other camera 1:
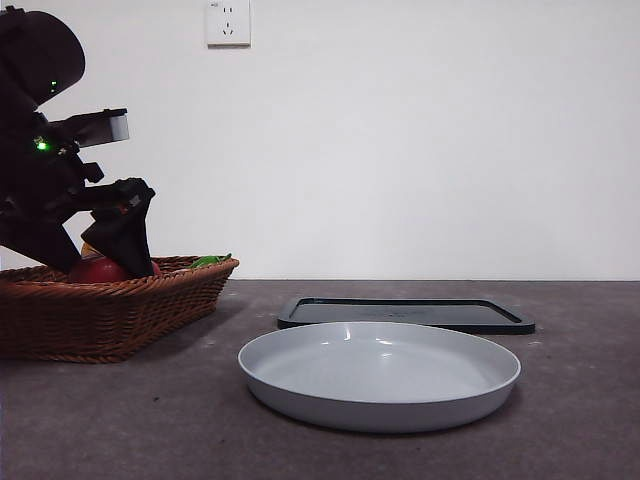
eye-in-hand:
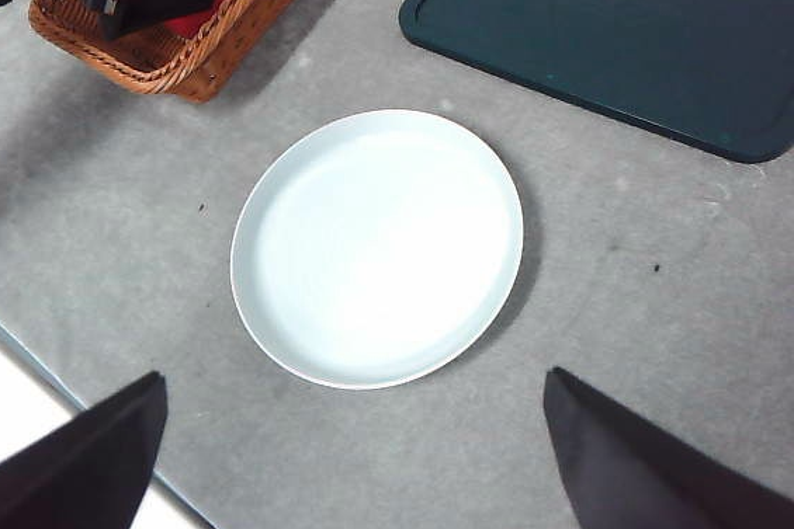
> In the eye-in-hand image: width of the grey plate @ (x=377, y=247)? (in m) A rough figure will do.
0.19
